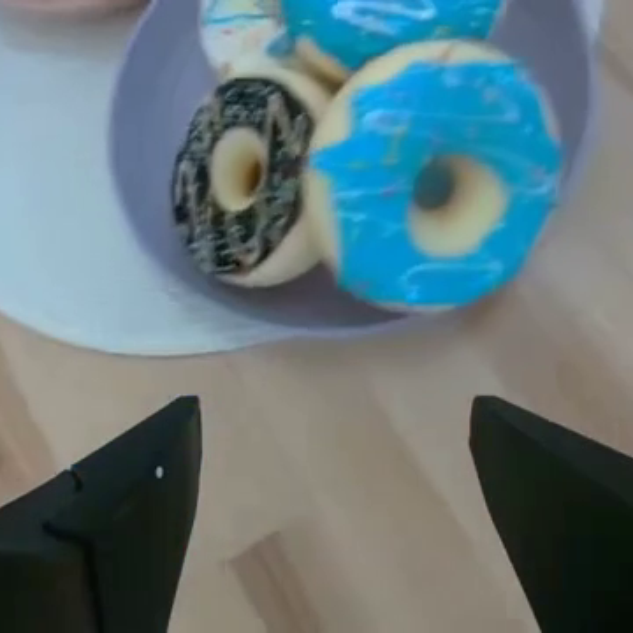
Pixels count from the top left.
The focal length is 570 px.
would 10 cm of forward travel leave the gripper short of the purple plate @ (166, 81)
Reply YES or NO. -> YES
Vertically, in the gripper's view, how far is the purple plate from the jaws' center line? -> up: 6.6 cm
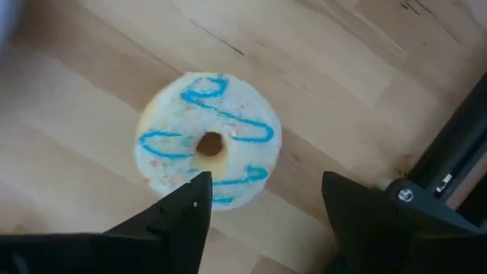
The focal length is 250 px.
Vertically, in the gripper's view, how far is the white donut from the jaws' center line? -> up: 1.6 cm
